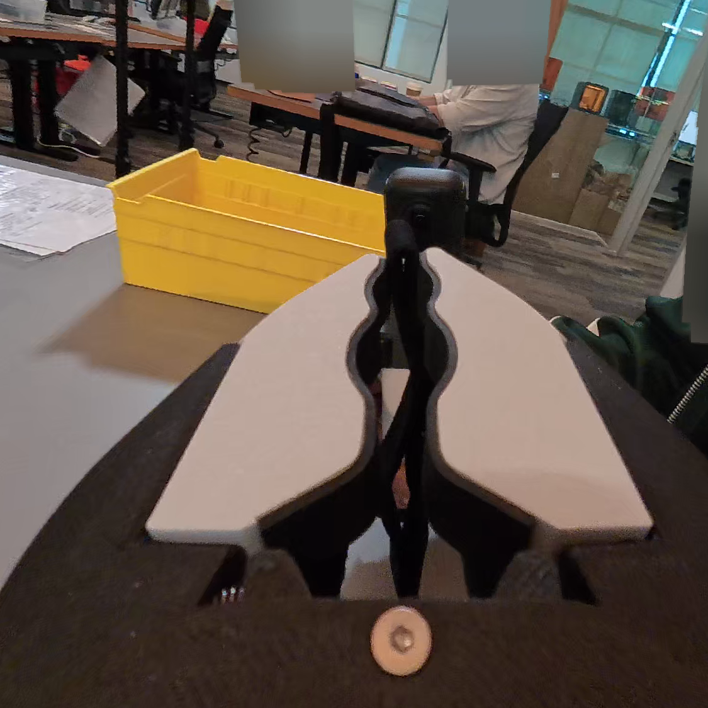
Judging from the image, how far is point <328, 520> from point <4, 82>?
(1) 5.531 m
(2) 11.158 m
1
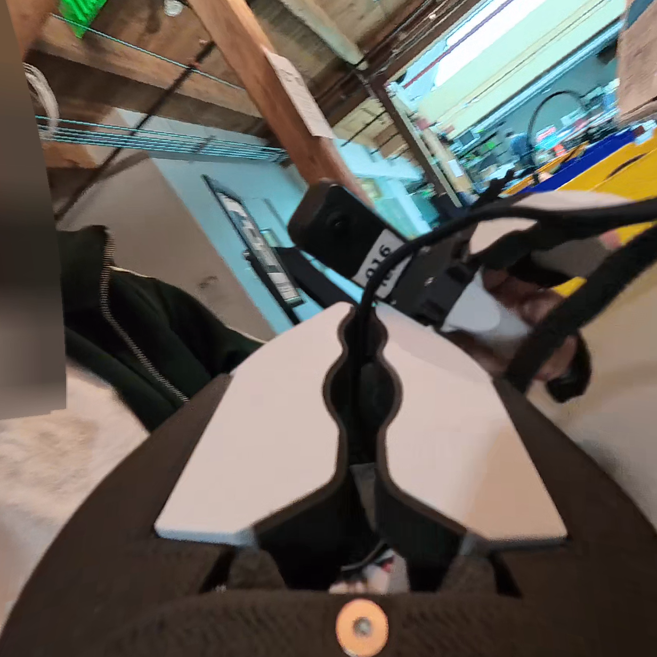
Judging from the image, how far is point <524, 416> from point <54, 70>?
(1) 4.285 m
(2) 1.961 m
1
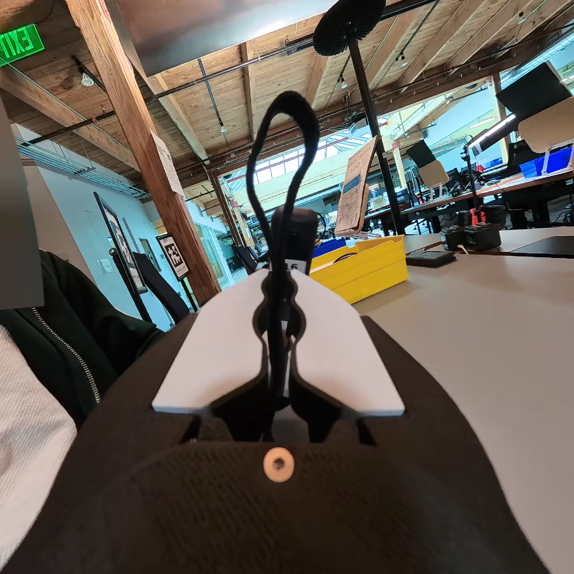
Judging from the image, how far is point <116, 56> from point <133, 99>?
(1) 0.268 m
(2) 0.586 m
1
